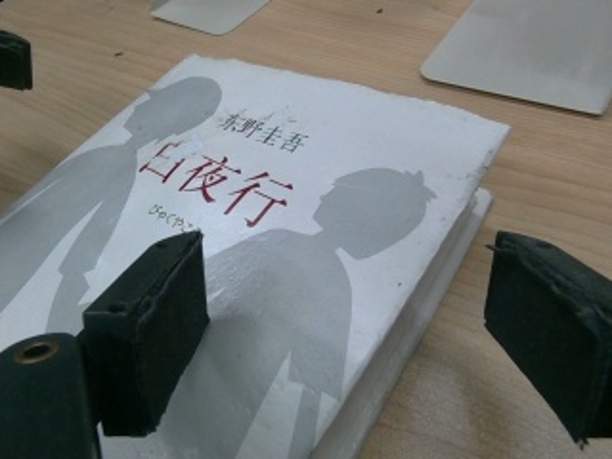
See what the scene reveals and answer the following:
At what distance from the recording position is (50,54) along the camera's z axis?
0.33 meters

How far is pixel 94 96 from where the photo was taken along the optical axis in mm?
271

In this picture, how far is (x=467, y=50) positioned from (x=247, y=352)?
0.19 meters

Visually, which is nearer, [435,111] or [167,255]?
[167,255]

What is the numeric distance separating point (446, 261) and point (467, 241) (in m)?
0.01

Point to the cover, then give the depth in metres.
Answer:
[289, 220], 0.117 metres

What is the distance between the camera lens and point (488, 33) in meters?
0.21

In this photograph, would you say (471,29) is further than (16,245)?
Yes

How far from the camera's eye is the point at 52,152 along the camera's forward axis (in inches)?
9.59

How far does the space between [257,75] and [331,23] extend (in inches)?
4.68

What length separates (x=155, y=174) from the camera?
5.65 inches

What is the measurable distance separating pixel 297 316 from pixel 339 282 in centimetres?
1.3

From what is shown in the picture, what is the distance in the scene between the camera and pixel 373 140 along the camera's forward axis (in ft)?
0.42

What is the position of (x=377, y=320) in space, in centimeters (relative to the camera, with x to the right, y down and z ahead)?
(1.7, 2.1, 9.6)

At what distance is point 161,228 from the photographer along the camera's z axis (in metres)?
0.13

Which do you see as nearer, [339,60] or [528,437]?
[528,437]

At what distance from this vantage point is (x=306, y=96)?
0.15m

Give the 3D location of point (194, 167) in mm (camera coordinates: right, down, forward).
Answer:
(-38, -21, 141)
